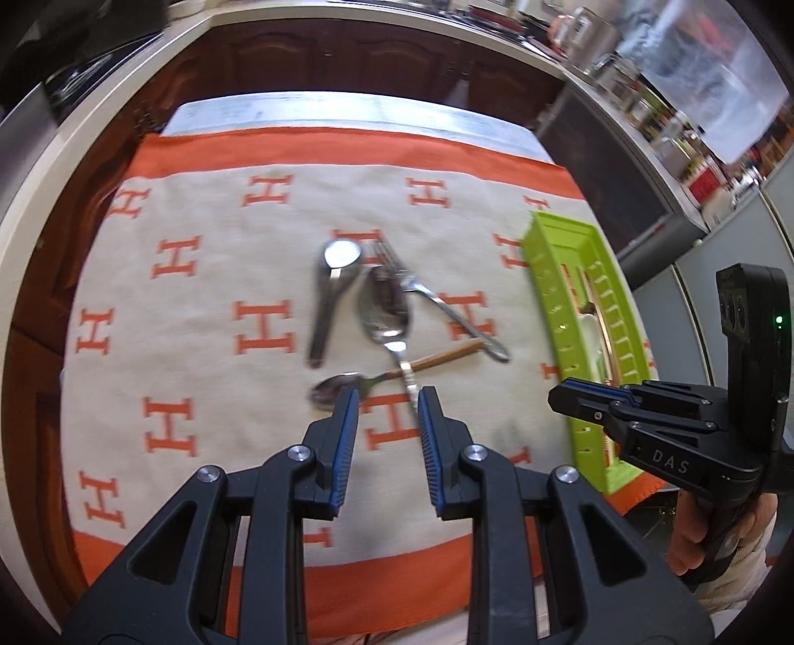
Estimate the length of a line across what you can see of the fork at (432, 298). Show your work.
Real span: about 15.6 cm
Edge pixels: (373, 246), (503, 362)
Apparent span = sqrt((503 - 373)^2 + (362 - 246)^2) = 174 px
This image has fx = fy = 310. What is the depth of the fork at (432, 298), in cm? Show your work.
Distance from the camera = focal length * real span / apparent span = 310 * 15.6 / 174 = 27.8 cm
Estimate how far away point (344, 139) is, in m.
0.333
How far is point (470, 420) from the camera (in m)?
0.226
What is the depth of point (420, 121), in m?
0.404
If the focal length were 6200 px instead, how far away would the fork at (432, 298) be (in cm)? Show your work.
Distance from the camera = focal length * real span / apparent span = 6200 * 15.6 / 174 = 555.9 cm
